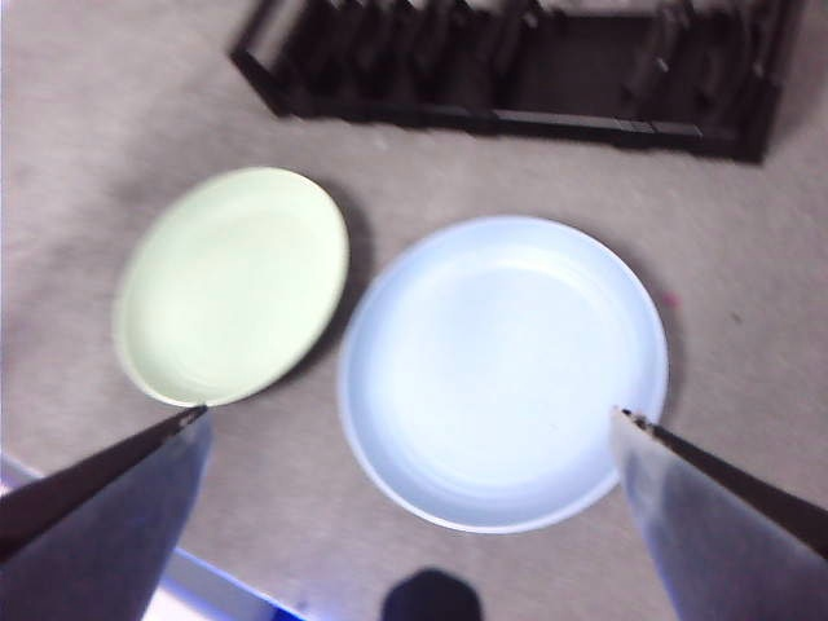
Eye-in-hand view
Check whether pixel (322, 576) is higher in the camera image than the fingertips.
No
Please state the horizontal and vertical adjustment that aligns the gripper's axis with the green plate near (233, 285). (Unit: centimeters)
Left 16 centimeters / down 8 centimeters
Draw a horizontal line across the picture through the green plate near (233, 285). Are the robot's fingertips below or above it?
Below
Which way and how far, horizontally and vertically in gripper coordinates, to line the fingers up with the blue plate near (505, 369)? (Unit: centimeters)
Right 5 centimeters / down 10 centimeters
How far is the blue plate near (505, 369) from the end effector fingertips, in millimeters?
250 millimeters
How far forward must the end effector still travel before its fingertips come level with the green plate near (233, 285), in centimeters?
34 centimeters
